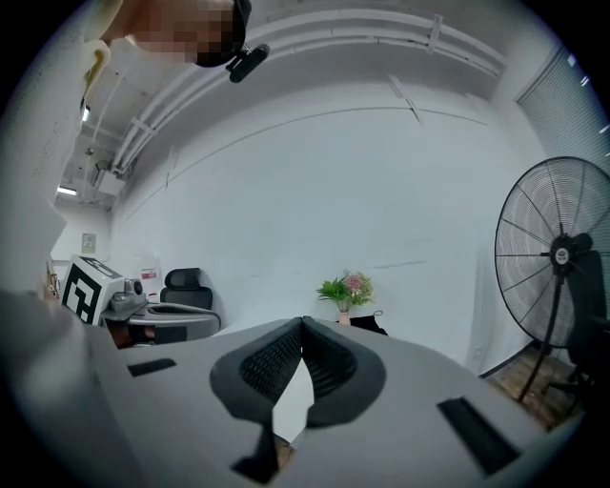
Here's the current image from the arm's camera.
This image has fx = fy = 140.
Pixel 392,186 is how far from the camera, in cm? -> 69.1 centimeters
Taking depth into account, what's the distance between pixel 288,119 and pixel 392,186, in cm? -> 87.1 centimeters
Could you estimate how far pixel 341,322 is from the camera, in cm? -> 60.4 centimeters
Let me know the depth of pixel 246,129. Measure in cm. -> 94.5 centimeters
